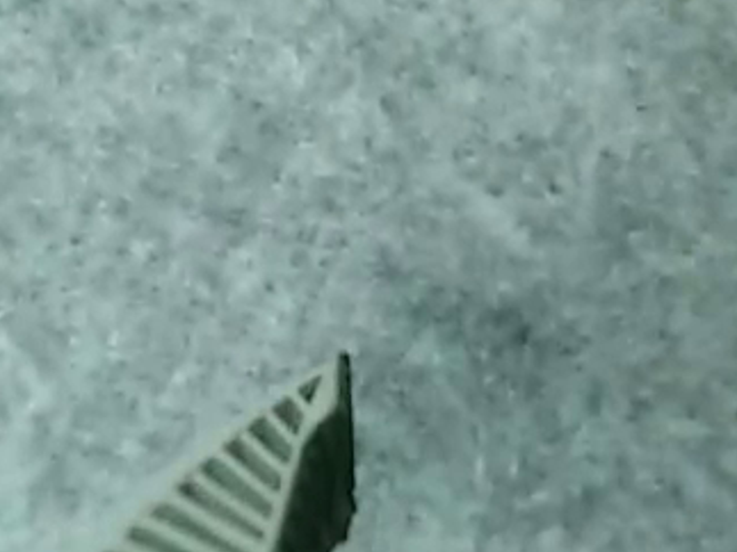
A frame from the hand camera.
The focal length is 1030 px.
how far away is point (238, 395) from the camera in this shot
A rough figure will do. about 0.14 m
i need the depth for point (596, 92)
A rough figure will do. about 0.14 m
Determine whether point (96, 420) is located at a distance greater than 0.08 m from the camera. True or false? true
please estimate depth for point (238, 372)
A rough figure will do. about 0.14 m
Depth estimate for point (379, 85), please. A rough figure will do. about 0.14 m
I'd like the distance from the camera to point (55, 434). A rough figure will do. about 0.14 m
